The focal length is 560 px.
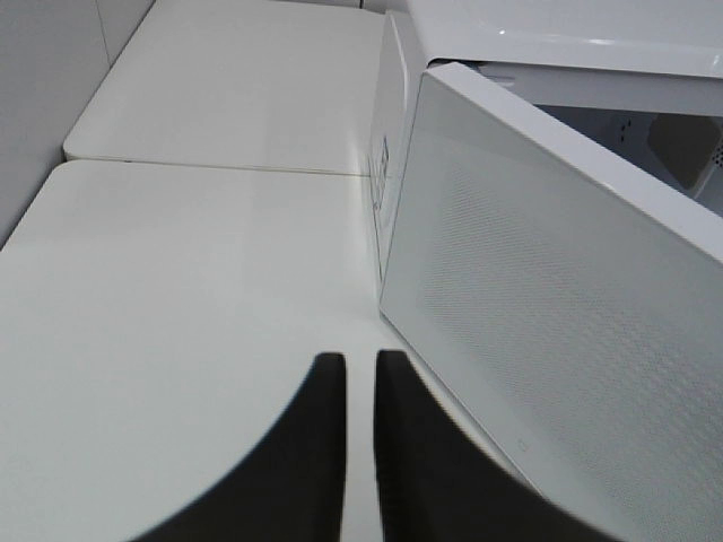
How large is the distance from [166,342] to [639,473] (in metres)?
0.35

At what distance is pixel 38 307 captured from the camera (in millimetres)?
481

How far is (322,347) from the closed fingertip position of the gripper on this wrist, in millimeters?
359

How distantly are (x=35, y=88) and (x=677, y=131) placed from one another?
651 millimetres

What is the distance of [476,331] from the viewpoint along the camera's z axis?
397mm

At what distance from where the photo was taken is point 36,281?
503mm

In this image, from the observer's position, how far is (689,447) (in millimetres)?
280

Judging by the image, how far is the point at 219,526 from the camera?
0.200 feet

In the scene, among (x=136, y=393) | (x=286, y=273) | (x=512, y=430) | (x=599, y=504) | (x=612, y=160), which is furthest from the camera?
(x=286, y=273)

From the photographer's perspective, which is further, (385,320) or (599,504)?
(385,320)

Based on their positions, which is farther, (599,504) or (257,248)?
(257,248)

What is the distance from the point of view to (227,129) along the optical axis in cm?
71.3

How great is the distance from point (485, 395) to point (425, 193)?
156mm

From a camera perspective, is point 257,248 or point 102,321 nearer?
point 102,321

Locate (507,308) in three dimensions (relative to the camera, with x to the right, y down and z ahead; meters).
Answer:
(0.096, 0.040, 0.361)

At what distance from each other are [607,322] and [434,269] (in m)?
0.14

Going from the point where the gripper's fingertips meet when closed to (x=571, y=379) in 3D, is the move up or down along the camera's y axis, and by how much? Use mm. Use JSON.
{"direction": "down", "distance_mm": 48}

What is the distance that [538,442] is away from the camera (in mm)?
378

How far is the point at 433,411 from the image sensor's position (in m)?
0.09

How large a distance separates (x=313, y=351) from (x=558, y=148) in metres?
0.26

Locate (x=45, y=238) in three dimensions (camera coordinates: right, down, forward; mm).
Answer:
(-303, -7, 543)

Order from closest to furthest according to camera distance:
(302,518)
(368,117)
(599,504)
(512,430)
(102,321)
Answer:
(302,518) < (599,504) < (512,430) < (102,321) < (368,117)

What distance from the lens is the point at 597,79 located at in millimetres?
390

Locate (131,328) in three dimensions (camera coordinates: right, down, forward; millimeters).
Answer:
(-192, 69, 473)

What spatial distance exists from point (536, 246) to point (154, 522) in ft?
0.97

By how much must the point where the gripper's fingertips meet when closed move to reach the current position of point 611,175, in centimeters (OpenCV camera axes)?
(12.8, -6.8, 16.5)

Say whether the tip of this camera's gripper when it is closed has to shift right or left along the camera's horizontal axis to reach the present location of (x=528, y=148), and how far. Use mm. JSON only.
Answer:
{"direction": "right", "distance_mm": 93}
